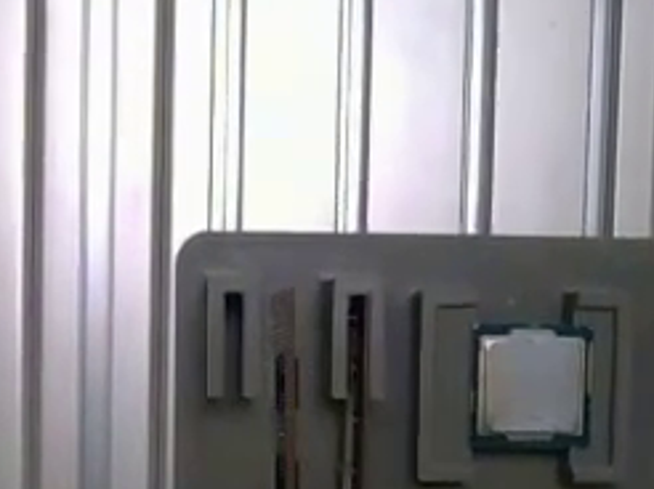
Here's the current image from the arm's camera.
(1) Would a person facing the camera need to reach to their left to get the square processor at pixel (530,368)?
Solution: yes
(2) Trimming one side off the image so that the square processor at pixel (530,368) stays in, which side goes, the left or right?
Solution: left
